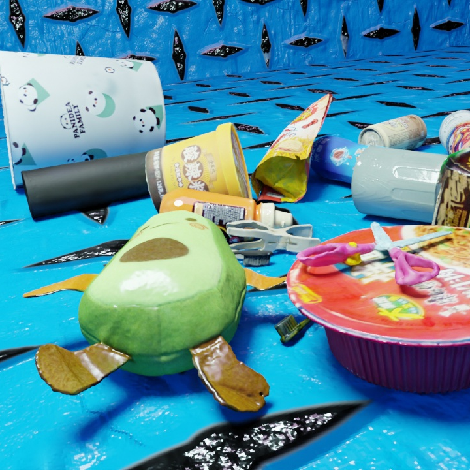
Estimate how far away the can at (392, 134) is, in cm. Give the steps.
Edge pixels: (358, 135), (426, 135)
Real size ≈ 11.4 cm
Size in pixels = 426 - 358 = 68 px
Focal length ≈ 600 px
Depth = focal length * real size / size in pixels = 600 * 11.4 / 68 = 100.6 cm
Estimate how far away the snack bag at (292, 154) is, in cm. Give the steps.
Edge pixels: (325, 94), (295, 202)
Real size ≈ 16.3 cm
Size in pixels = sqrt((325 - 295)^2 + (202 - 94)^2) = 112 px
Depth = focal length * real size / size in pixels = 600 * 16.3 / 112 = 87.3 cm
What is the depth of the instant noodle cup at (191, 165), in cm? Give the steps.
Edge pixels: (146, 177), (245, 160)
Real size ≈ 12.9 cm
Size in pixels = sqrt((245 - 146)^2 + (177 - 160)^2) = 100 px
Depth = focal length * real size / size in pixels = 600 * 12.9 / 100 = 77.4 cm
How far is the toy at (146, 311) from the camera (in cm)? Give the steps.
Edge pixels: (24, 296), (245, 296)
Real size ≈ 17.5 cm
Size in pixels = 245 - 24 = 221 px
Depth = focal length * real size / size in pixels = 600 * 17.5 / 221 = 47.5 cm
